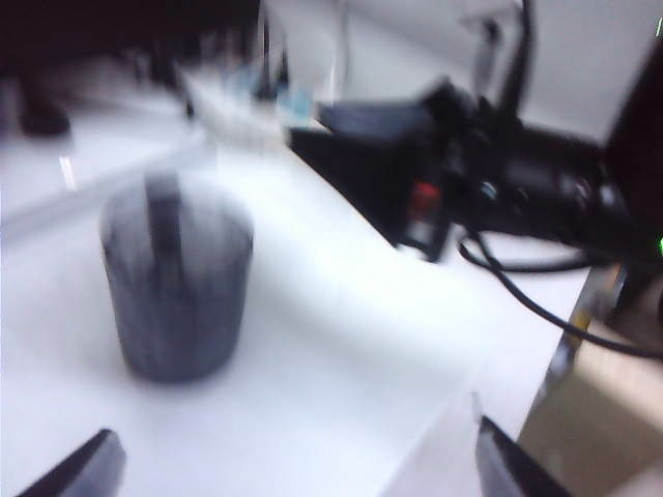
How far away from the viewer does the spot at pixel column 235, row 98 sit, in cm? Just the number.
58.2
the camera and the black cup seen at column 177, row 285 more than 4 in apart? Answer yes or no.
yes
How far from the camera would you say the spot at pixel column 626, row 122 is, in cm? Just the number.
21.4
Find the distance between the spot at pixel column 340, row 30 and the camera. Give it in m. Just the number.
0.646
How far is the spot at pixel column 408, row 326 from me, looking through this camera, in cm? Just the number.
37.6
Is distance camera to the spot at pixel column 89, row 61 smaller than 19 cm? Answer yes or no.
no
